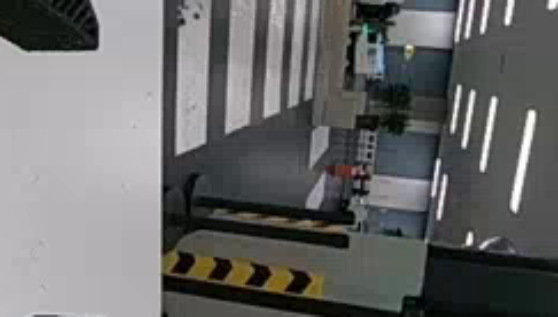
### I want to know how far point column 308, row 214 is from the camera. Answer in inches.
Looks like 104.0 in.

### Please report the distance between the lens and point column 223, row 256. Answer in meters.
About 2.442 m from the camera.

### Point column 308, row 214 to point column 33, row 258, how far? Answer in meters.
Roughly 2.297 m in a straight line.

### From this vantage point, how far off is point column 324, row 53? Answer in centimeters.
It's 672.3 cm away.

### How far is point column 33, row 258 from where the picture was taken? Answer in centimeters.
Approximately 38.3 cm.

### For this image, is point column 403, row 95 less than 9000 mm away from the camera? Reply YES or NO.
NO

